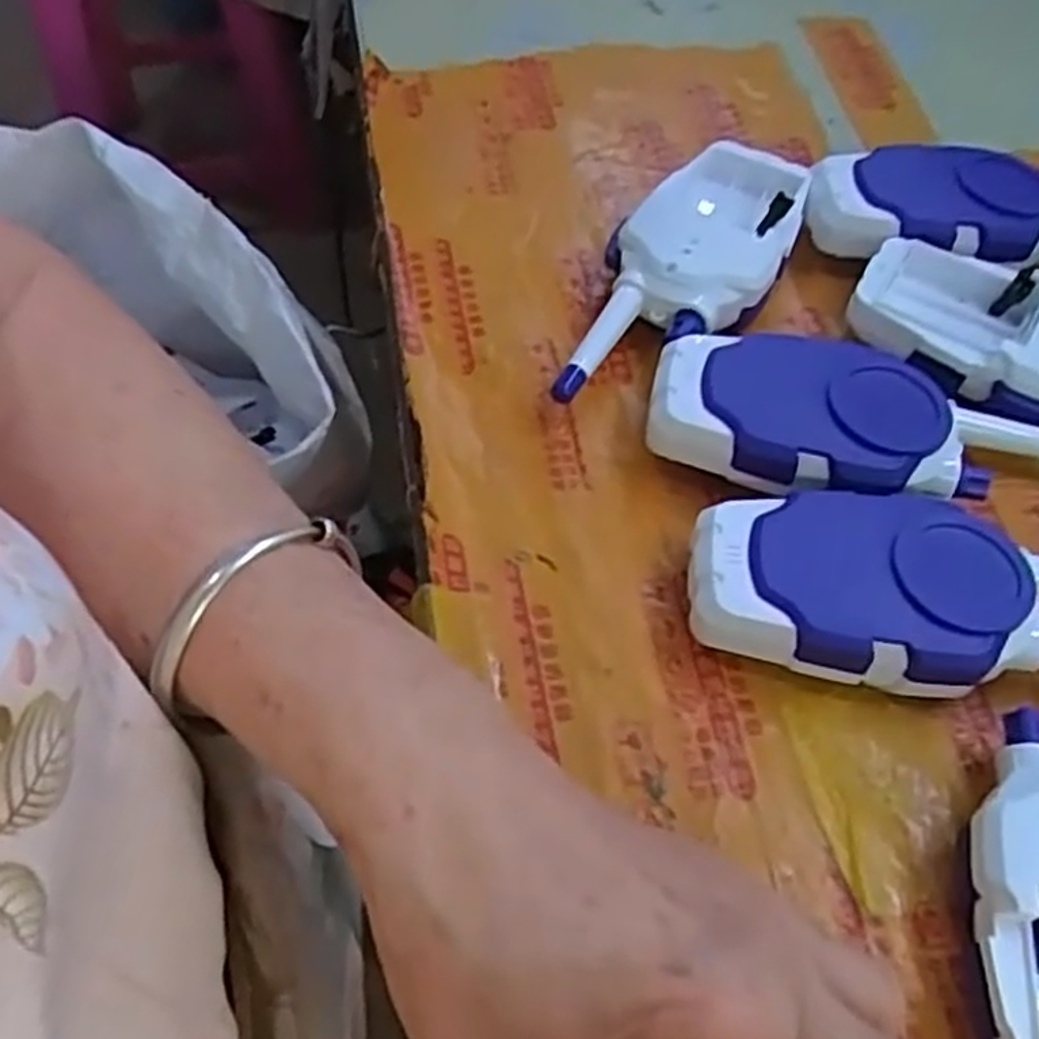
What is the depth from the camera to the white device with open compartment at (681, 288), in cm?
40.9
